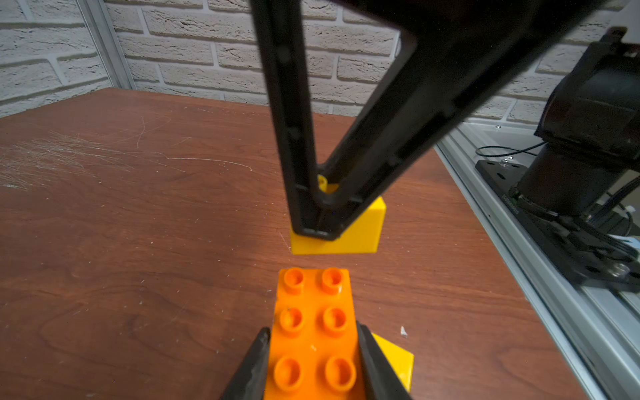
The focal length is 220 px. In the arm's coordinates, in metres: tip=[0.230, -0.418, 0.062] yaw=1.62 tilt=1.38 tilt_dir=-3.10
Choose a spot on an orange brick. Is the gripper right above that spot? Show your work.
Orange brick: pixel (313, 328)
Spot straight below the gripper: (315, 333)
Error right in the picture ≈ -0.001 m
Error up in the picture ≈ -0.001 m
Picture right, in the arm's axes = (cos(yaw), sin(yaw)) = (cos(1.62), sin(1.62)) = (-0.049, 0.999)
Picture up, in the arm's axes = (-sin(yaw), cos(yaw)) = (-0.999, -0.049)
Move = error right * picture right + error up * picture up = -0.001 * (-0.049, 0.999) + (-0.001) * (-0.999, -0.049) = (0.001, -0.001) m
Goal = tip + move = (0.230, -0.418) + (0.001, -0.001) = (0.231, -0.419) m
Length of the move = sqrt(0.001^2 + (-0.001)^2) = 0.001 m
Lined up (within 0.02 m)? 0.001 < 0.02, so yes
